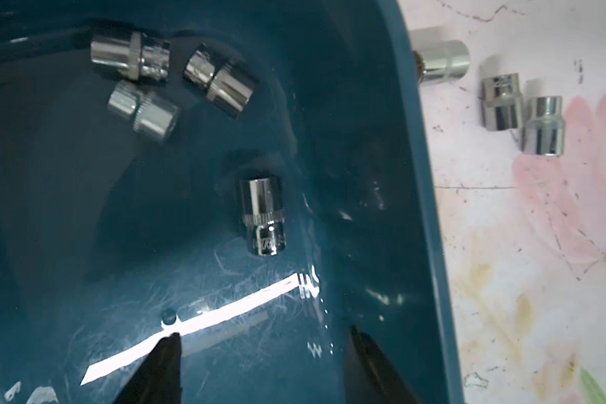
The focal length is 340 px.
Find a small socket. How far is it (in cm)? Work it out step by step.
Position in the image: (503, 97)
Opposite edges: (499, 76), (506, 129)
Size in pixels = √((506 - 499)² + (129 - 76)²) = 53 px
True size ≈ 2.5 cm
Depth = focal length · true size / size in pixels = 340 · 2.5 / 53 = 16.0 cm
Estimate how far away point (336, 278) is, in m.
0.151
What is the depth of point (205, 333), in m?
0.147
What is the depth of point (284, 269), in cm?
15.3
